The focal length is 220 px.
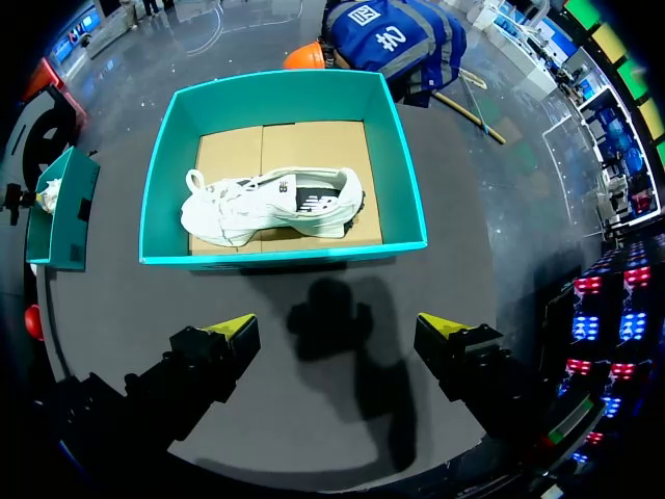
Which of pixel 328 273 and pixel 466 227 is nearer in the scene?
pixel 328 273

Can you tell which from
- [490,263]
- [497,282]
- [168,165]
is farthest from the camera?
[497,282]

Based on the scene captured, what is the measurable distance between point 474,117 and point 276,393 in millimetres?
2302

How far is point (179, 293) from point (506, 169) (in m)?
2.332

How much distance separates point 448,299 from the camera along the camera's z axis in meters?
0.386

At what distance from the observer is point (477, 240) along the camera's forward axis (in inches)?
16.48

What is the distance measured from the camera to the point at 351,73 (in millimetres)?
288

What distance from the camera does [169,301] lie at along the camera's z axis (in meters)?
0.318

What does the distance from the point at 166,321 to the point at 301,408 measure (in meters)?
0.302

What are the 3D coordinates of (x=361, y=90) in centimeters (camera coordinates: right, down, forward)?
(4.8, -27.0, 33.0)

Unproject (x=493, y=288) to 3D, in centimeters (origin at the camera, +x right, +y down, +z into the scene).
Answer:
(36.6, 11.1, 40.5)

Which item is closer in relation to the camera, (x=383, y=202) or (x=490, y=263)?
(x=383, y=202)

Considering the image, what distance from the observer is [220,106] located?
12.19 inches

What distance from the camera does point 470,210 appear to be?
0.430 meters

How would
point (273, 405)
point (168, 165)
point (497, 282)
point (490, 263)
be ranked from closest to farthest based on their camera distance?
point (168, 165) < point (273, 405) < point (490, 263) < point (497, 282)

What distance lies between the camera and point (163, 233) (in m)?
0.259

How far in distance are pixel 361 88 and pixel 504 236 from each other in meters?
1.663

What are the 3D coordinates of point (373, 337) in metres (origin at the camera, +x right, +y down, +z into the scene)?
(0.068, 0.170, 0.356)

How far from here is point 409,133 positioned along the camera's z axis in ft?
1.455

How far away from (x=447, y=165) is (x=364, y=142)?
0.671ft

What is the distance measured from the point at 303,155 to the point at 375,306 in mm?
304

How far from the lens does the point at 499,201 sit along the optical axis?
4.622ft

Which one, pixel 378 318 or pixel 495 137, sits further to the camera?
pixel 495 137
